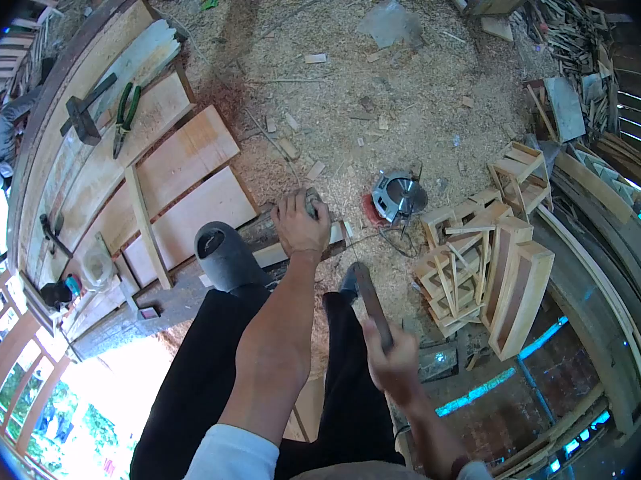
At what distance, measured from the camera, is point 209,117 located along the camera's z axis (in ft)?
1.317

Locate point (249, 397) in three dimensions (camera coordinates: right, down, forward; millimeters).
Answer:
(-60, 131, 170)

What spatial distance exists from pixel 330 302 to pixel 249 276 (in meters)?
0.497

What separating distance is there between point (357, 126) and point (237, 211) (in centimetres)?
66.3

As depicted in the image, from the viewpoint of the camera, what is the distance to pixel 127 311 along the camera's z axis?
2.056 feet

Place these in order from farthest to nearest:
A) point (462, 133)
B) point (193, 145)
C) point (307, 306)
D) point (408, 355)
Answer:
1. point (462, 133)
2. point (193, 145)
3. point (307, 306)
4. point (408, 355)

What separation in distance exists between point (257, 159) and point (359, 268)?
71.7 cm

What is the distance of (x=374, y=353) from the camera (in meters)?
0.272

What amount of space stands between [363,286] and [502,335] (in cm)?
94.3

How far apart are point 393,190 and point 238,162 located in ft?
1.924

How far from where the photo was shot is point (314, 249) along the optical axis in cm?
43.9

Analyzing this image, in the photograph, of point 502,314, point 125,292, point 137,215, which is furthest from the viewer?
point 502,314

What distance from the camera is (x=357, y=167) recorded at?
0.964 meters

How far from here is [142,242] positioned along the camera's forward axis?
0.518 meters

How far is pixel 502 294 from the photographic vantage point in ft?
2.601

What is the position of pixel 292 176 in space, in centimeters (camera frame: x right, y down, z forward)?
(-11.0, -24.9, 95.1)

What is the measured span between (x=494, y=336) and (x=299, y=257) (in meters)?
1.013

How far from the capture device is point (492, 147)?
0.898 meters

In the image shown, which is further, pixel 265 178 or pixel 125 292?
pixel 265 178

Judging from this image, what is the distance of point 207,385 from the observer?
255 millimetres

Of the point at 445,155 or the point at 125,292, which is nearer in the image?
the point at 125,292

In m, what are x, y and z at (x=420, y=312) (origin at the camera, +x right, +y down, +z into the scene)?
(0.546, 0.398, 1.233)

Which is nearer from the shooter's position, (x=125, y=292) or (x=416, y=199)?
(x=125, y=292)
